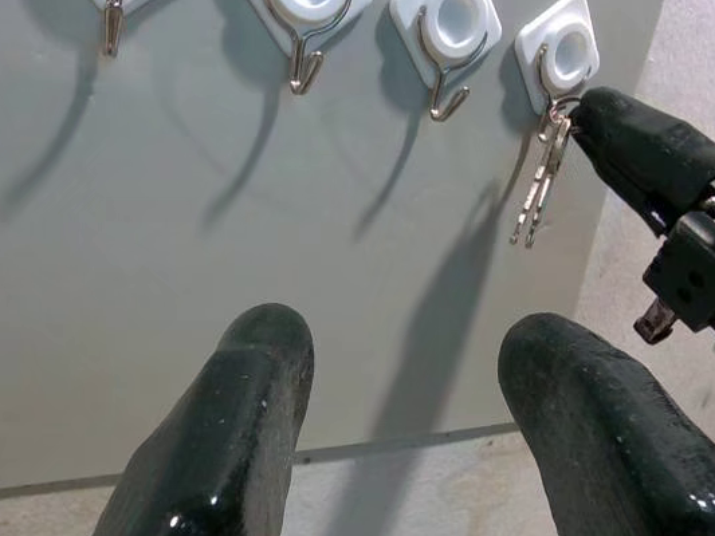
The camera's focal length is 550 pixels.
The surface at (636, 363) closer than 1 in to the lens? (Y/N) N
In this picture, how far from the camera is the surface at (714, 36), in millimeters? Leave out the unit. 297
